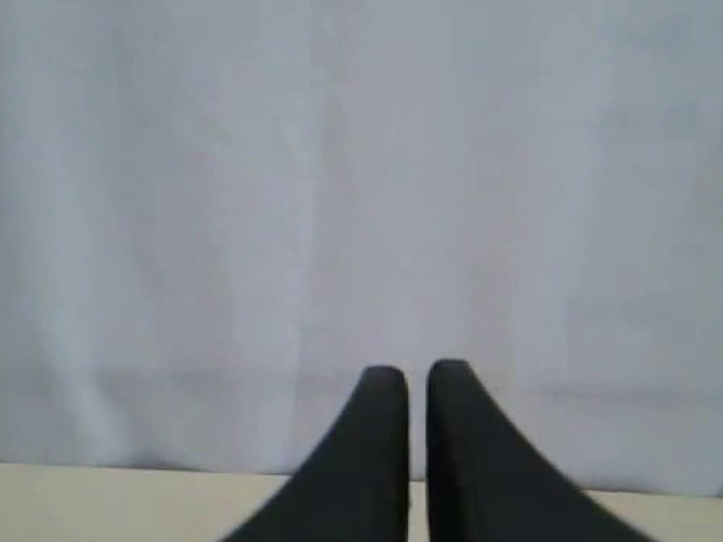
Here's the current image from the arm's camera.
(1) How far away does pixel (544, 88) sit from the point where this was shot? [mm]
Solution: Pixel (544, 88) has a depth from the camera of 736 mm.
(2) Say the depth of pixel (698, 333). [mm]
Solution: Measured from the camera, pixel (698, 333) is 800 mm away.
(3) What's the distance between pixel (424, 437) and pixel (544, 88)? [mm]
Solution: Measured in 3D, the distance from pixel (424, 437) to pixel (544, 88) is 669 mm.
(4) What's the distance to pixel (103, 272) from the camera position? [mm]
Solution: The image puts pixel (103, 272) at a depth of 844 mm.
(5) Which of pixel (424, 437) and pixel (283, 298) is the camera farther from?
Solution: Between pixel (424, 437) and pixel (283, 298), the more distant from the lens is pixel (283, 298).
